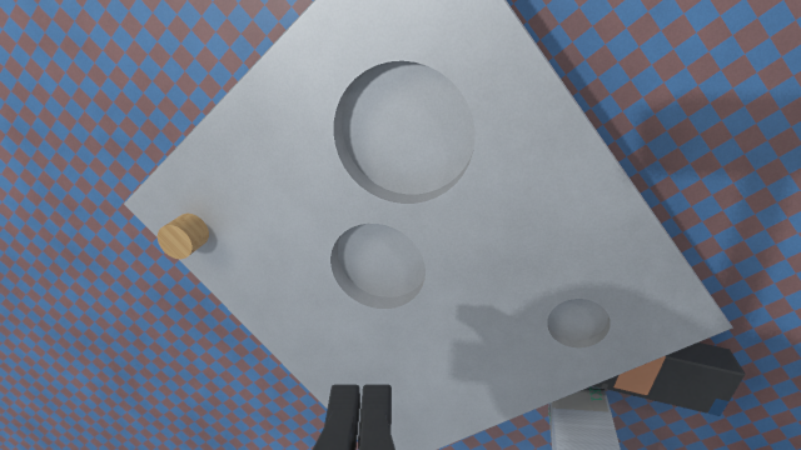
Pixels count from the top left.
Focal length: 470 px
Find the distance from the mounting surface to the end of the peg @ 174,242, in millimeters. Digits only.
12
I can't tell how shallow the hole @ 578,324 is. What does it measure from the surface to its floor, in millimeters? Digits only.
4
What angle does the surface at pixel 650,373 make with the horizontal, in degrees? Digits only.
0
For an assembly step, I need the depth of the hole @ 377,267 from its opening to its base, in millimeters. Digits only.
9
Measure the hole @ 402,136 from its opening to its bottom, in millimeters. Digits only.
10
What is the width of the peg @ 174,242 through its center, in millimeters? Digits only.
16
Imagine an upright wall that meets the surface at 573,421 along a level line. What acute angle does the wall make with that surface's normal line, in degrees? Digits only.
90
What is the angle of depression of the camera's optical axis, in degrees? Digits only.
63
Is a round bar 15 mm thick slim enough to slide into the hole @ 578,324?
yes
